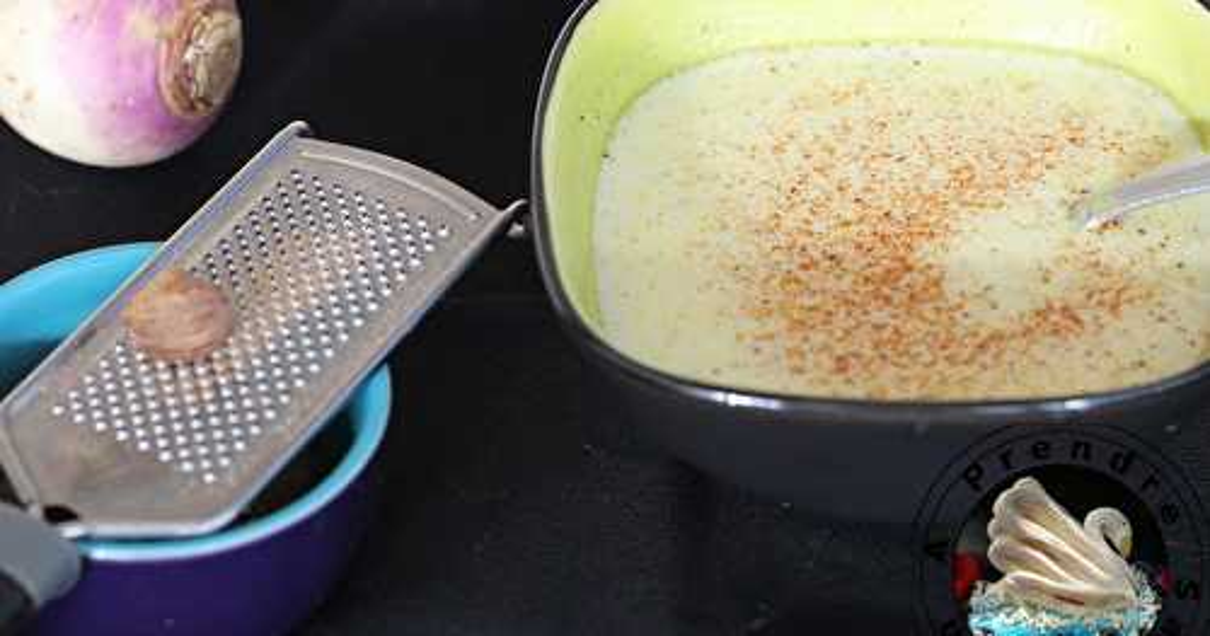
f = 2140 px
[request] What's the nutmeg nut's width (inches)?
[reply] About 0.7in, judging by the image.
